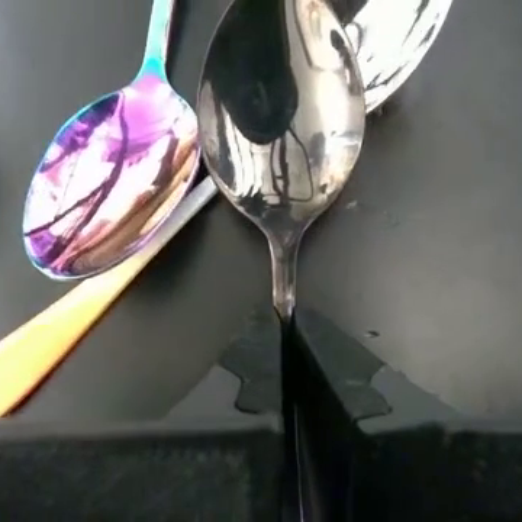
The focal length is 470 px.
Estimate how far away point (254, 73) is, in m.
0.11
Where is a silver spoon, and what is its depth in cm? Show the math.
Location: (279, 96)
Opposite edges: (206, 161), (354, 161)
Size in pixels = 354 - 206 = 148 px
Actual size ~ 3.6 cm
Distance = focal length * actual size / size in pixels = 470 * 3.6 / 148 = 11.4 cm
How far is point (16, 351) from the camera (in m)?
0.13
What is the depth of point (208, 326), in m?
0.13
